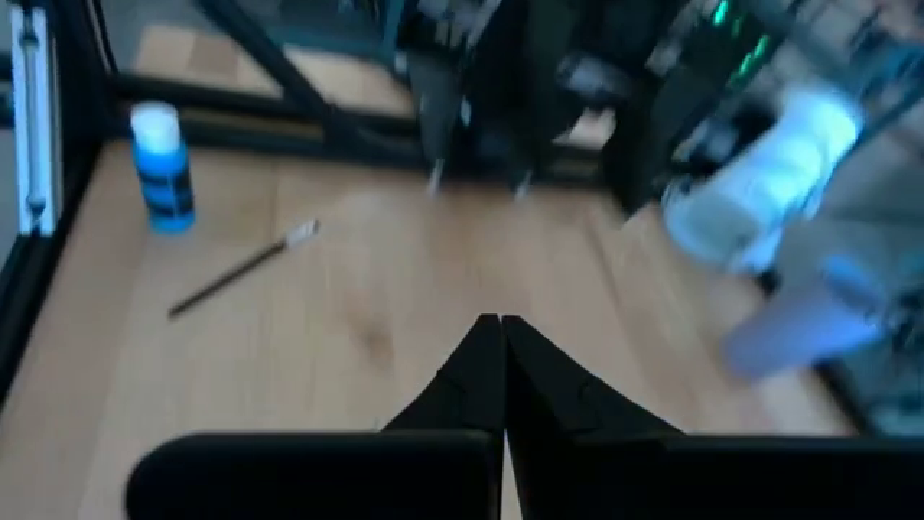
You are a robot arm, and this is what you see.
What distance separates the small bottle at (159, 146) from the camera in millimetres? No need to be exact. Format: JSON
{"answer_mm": 313}

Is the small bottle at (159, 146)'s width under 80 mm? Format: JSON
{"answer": true}

